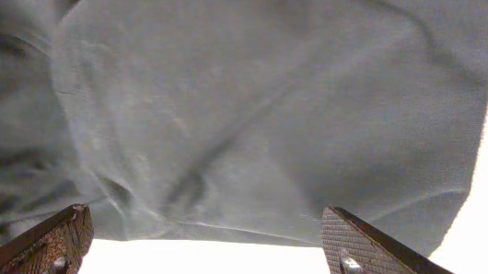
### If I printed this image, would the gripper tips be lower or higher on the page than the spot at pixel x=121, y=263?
higher

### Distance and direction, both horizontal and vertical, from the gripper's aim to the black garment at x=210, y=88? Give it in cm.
0.2 to the right, 0.6 up

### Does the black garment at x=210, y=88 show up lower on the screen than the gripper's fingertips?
no

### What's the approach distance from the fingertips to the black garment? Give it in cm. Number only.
10.3

